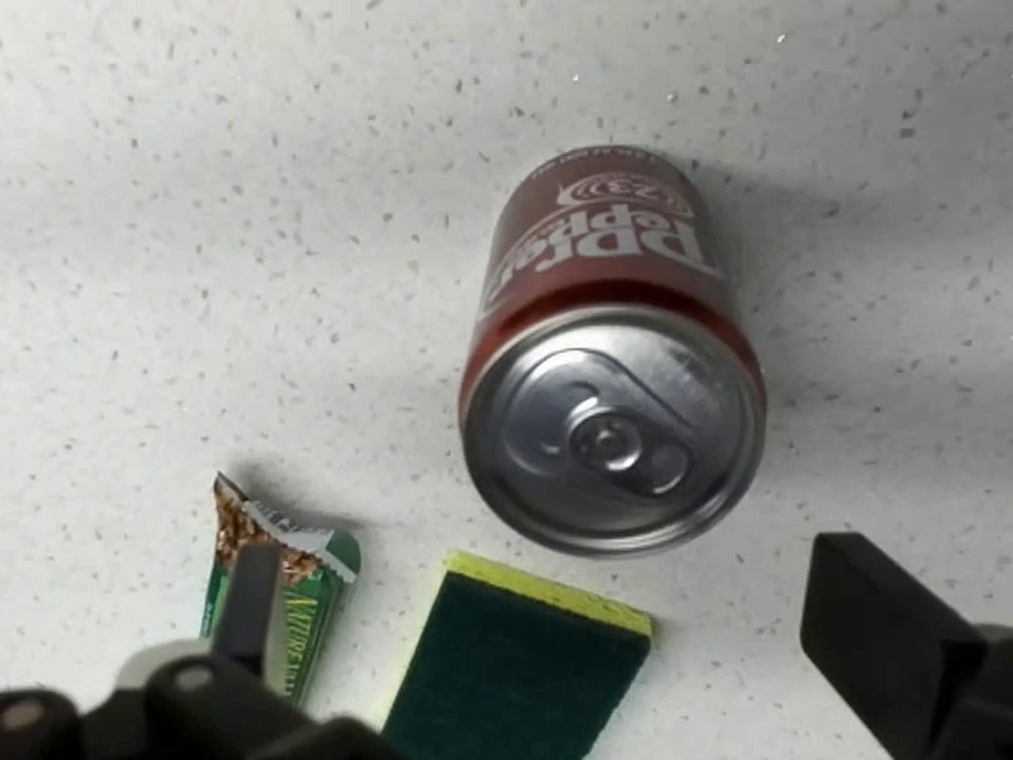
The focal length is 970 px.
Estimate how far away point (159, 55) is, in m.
0.258
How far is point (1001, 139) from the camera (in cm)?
23.1
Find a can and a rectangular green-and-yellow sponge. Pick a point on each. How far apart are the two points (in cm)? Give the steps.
Can: at (611, 387), depth ≈ 16.5 cm
Rectangular green-and-yellow sponge: at (534, 647), depth ≈ 32.7 cm
Offset across the image ≈ 7.6 cm
Depth offset = 32.7 - 16.5 = 16.2 cm
Total distance = √(offset across the image² + depth offset²) = √(7.6² + 16.2²) = 17.9 cm
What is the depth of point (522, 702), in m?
0.340
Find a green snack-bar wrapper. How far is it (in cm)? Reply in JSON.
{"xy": [321, 567], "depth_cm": 31.6}
